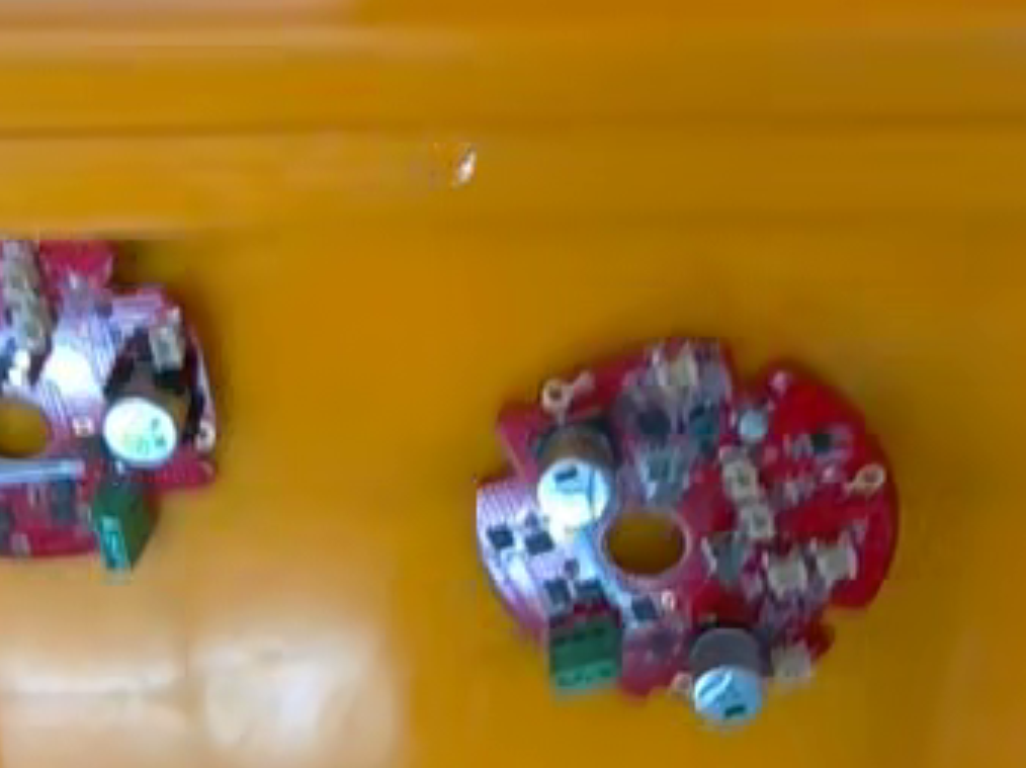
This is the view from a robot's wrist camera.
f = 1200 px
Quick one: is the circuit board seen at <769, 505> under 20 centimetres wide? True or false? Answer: True.
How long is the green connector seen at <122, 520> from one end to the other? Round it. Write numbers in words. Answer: Two centimetres.
